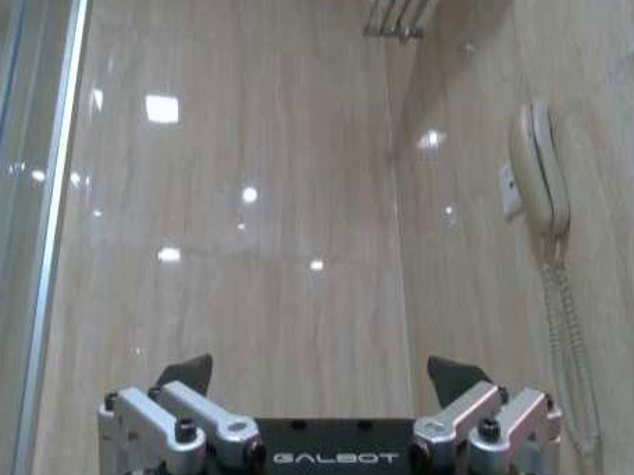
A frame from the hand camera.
Operator: Calculate the distance from the wall seen at column 252, row 157 to pixel column 306, row 270. Round it.
Robot: Around 0.3 meters.
Operator: Guess how far pixel column 306, row 270 is from the lens. Round it.
Robot: Around 1.5 meters.
Operator: Give the range difference of pixel column 391, row 89 relative to pixel column 225, row 228. Round it.
Robot: Around 0.3 meters.
Operator: Q: distance between pixel column 193, row 222 and pixel column 225, row 228? Round it.
Robot: Around 0.1 meters.
Operator: In this photo, does the wall seen at column 252, row 157 lie less than 3.2 meters from the point the shot was taken from? True or false?
Robot: True.
